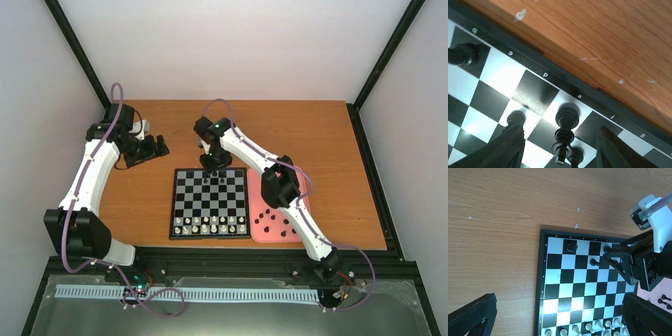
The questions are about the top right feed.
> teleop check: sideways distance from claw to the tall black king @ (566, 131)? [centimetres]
The left-right offset of the tall black king @ (566, 131) with respect to the end effector is 0.4 cm to the right.
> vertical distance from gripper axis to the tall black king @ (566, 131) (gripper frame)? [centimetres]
To line the gripper up with the tall black king @ (566, 131) in its own frame, it must move 0.2 cm up.
